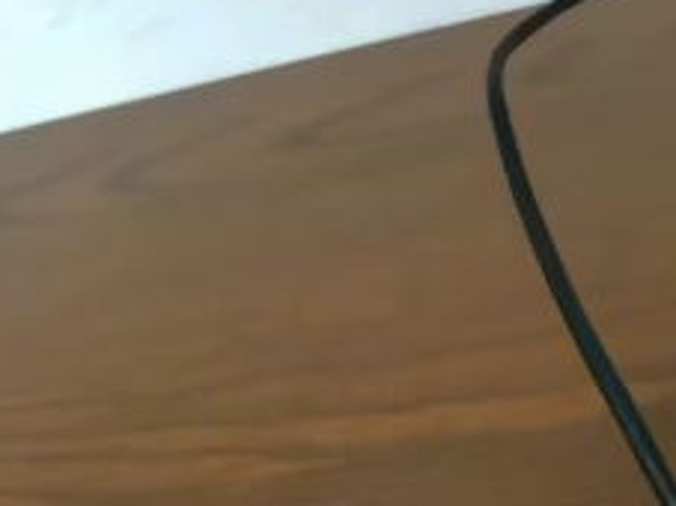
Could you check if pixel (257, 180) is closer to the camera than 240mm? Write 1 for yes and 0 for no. 0
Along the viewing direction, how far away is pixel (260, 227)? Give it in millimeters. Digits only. 478
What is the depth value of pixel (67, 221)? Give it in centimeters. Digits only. 54.6
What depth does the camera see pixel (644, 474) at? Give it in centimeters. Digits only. 28.3
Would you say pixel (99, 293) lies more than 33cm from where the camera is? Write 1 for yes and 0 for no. 1
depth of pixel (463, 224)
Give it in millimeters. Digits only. 427
